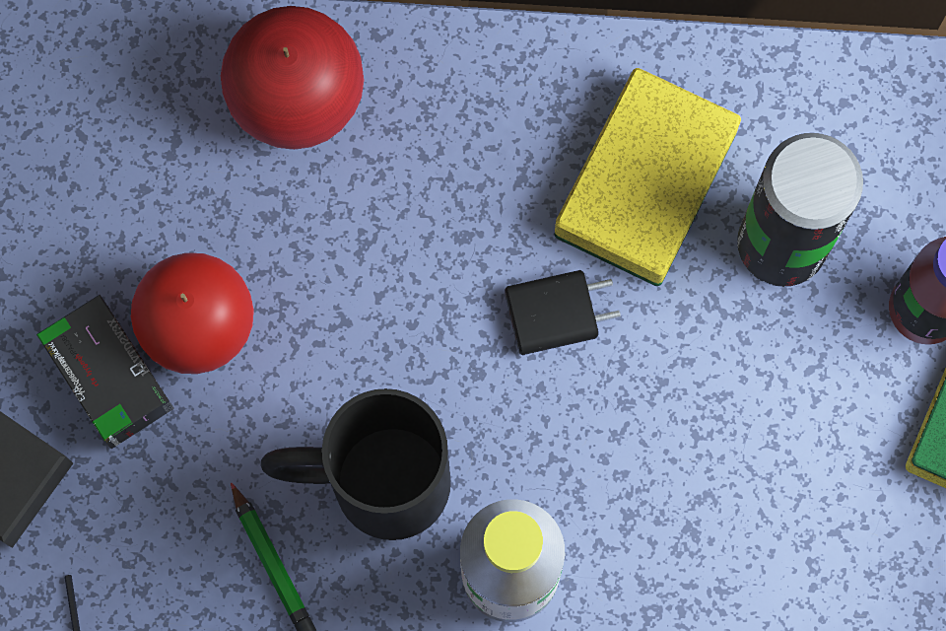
How far off is the box located at (104, 372) from the bottle located at (511, 560)? -> Approx. 0.28 metres
Estimate the true distance between the mug located at (376, 463) and the plug located at (554, 312). -> Approx. 0.13 metres
the depth at the box located at (104, 372)? -> Approx. 1.28 metres
How far is the bottle located at (511, 560) from where the picture was taken? -> Approx. 1.14 metres
Not the pixel distance, the real one: how far is the point at (680, 257) from the point at (284, 111)? -> Approx. 0.25 metres
